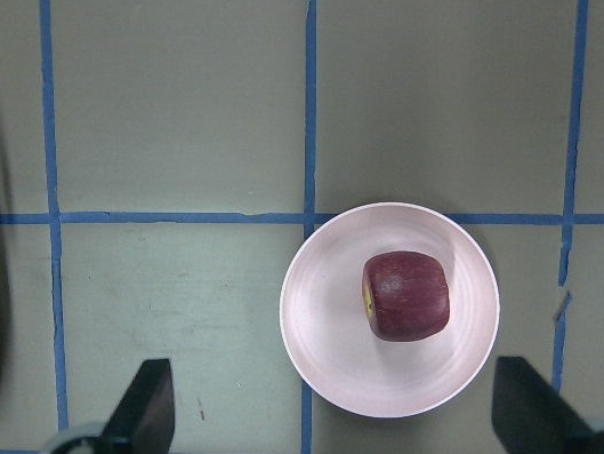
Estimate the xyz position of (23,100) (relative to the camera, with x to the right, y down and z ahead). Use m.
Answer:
(-0.254, -0.116, 0.486)

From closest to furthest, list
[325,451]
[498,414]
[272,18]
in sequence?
[498,414] < [272,18] < [325,451]

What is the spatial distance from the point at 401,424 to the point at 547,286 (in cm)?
19.1

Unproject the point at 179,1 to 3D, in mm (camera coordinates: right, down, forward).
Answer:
(-109, -200, 479)

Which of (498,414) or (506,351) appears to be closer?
(498,414)

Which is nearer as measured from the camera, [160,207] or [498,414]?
[498,414]

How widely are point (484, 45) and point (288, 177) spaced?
0.21m

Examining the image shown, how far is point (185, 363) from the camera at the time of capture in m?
0.51

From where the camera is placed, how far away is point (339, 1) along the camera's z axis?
479 mm

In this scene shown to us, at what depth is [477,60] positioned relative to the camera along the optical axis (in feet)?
1.59

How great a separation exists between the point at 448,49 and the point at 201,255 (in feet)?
0.96

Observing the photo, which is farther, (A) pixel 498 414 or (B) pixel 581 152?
(B) pixel 581 152

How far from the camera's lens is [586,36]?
483mm

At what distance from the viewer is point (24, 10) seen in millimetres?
479

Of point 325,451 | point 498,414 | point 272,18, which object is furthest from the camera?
point 325,451

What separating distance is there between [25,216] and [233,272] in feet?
0.66

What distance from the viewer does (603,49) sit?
0.48 meters

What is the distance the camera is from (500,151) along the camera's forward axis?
49.2cm

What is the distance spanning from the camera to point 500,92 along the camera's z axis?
0.49 meters

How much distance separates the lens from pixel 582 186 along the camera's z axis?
495 millimetres

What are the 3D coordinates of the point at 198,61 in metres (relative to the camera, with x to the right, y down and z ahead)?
(-0.094, -0.149, 0.484)

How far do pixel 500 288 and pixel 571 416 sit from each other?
41.3cm

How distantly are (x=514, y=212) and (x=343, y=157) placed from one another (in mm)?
166
